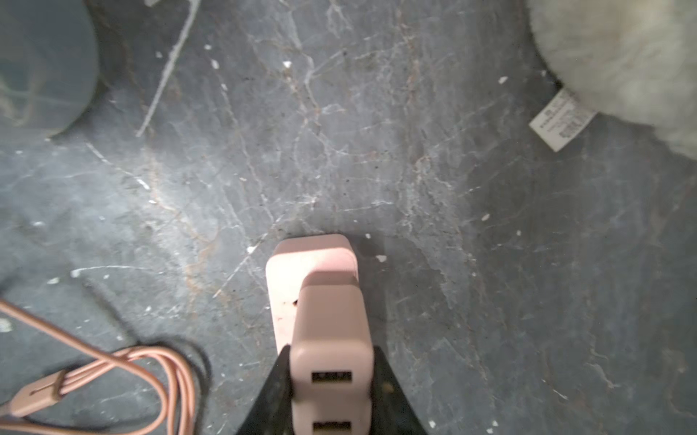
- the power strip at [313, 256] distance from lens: 113 mm.
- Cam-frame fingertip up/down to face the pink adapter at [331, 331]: Up.
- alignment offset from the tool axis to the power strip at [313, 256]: Left 11 mm; up 22 mm.
